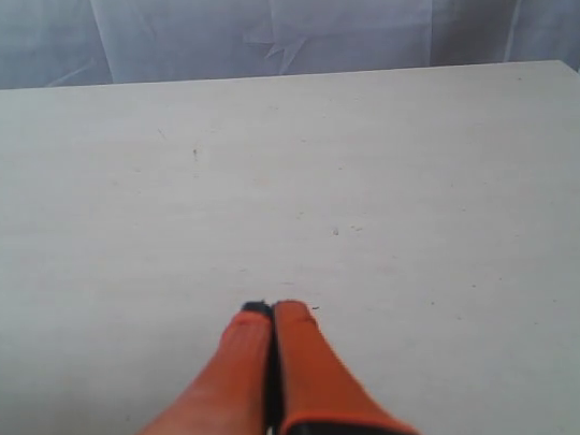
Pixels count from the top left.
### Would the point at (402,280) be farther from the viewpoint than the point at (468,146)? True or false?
false

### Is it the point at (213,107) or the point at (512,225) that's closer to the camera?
the point at (512,225)

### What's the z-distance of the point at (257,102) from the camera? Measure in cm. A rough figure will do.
approximately 59 centimeters

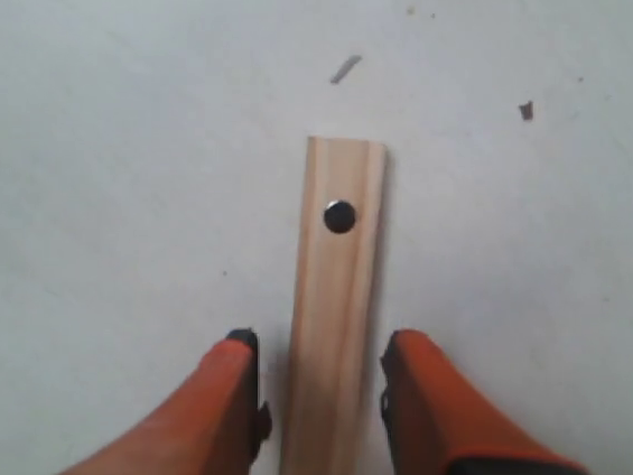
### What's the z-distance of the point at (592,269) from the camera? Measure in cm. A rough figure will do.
approximately 13 centimeters

